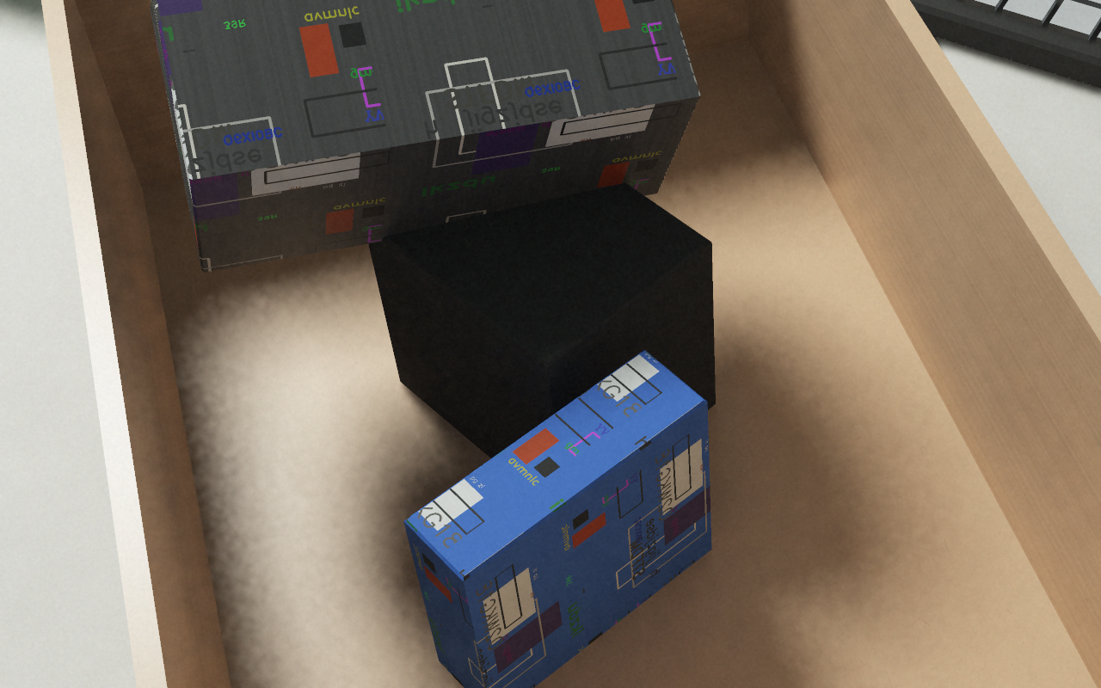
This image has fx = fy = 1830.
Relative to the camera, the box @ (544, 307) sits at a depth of 54.0 cm.
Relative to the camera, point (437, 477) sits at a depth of 60.3 cm.
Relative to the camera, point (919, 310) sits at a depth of 60.6 cm.
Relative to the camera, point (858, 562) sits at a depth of 56.9 cm.
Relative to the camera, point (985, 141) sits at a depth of 51.8 cm.
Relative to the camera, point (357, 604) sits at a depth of 57.4 cm.
